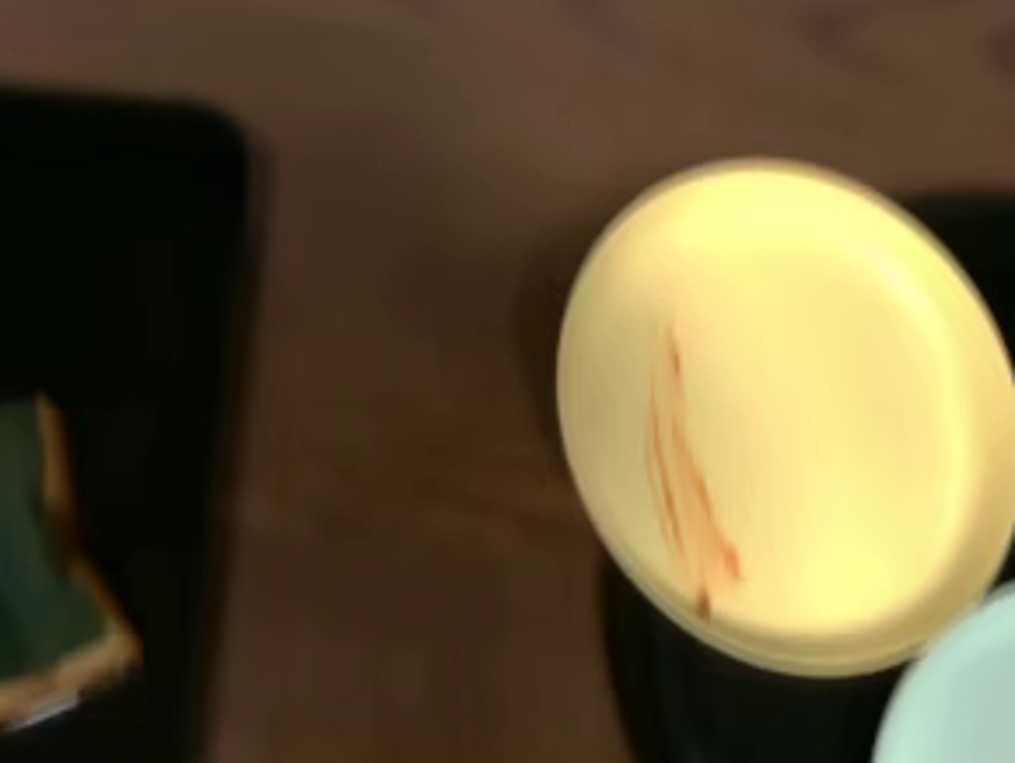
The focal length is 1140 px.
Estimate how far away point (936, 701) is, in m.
0.40
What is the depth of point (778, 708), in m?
0.40
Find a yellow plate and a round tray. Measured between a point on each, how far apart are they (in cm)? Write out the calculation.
Yellow plate: at (782, 372), depth ≈ 42.7 cm
Round tray: at (754, 740), depth ≈ 38.8 cm
Gap across the image ≈ 12.8 cm
Depth gap = 42.7 - 38.8 = 3.9 cm
Distance = √(gap across the image² + depth gap²) = √(12.8² + 3.9²) = 13.4 cm
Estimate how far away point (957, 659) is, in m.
0.41
